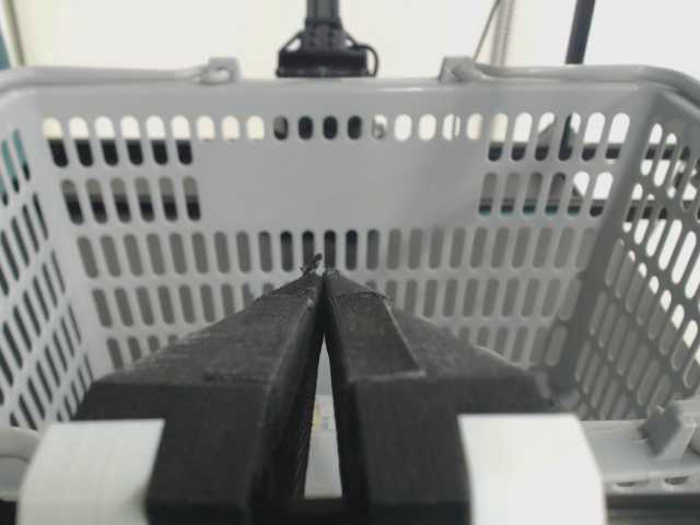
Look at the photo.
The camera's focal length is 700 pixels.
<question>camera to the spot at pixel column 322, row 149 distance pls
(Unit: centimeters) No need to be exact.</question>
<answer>Its depth is about 47 cm.</answer>
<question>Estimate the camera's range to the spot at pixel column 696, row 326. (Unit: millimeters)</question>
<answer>430 mm or so.</answer>
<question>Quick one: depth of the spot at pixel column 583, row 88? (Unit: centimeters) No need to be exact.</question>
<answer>I'd say 44 cm.</answer>
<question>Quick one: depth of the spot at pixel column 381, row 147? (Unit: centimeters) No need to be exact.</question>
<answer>Approximately 47 cm.</answer>
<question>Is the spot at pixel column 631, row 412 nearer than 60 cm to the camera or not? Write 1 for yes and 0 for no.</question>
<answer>1</answer>
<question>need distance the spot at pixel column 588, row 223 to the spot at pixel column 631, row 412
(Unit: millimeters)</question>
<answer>About 137 mm apart.</answer>
